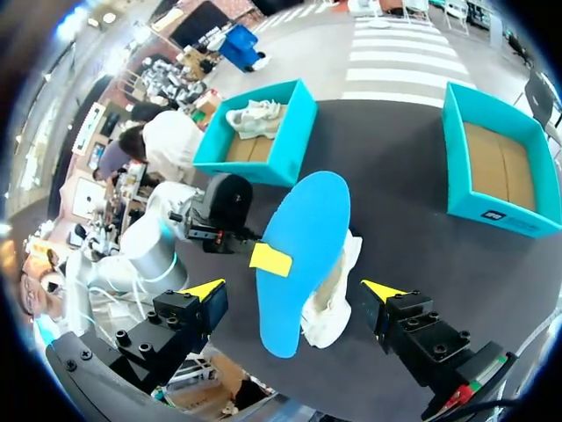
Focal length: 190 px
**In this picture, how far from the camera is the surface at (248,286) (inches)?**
~20.5 in

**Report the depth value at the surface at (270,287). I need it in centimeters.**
~19.7 cm

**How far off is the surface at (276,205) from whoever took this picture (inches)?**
~21.1 in

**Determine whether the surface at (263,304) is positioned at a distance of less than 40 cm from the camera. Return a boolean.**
true

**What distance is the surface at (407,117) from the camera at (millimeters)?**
~400 mm

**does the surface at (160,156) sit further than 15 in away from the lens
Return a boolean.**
true

